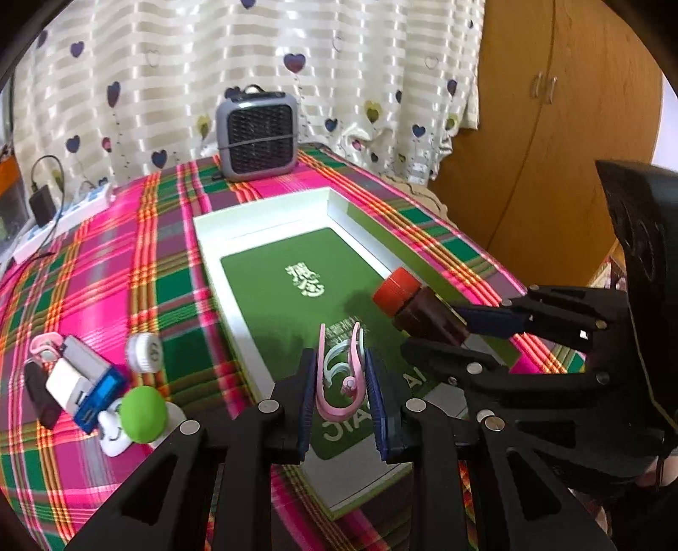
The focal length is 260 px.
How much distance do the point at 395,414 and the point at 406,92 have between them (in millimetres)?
916

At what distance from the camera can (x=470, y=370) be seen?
3.92 inches

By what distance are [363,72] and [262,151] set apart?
0.533 metres

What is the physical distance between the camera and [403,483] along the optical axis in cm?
11.3

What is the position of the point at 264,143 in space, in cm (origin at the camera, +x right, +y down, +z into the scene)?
(-10.4, -20.3, 31.7)

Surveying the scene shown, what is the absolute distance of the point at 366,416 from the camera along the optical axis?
14.0cm

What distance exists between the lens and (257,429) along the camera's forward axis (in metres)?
0.066

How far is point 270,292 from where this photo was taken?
0.200m

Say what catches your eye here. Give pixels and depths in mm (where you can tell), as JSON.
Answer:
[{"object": "table", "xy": [106, 276]}, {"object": "brown bottle", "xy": [419, 307], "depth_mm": 134}, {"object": "pink clip", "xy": [339, 373]}, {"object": "white tray", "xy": [263, 221], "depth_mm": 245}, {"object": "wooden wardrobe", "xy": [551, 126]}]

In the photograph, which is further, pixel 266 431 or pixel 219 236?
pixel 219 236

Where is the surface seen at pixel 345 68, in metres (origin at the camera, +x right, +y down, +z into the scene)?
(0.021, -0.620, 0.541)

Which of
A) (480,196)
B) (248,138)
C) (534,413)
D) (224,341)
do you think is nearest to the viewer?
(534,413)

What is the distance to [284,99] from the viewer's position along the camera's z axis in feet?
0.937

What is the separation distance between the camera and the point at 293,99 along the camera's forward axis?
297mm

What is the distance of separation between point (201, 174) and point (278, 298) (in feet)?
1.084

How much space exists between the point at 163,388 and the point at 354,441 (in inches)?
4.98

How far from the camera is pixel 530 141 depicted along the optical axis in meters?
0.563

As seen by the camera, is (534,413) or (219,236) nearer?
(534,413)
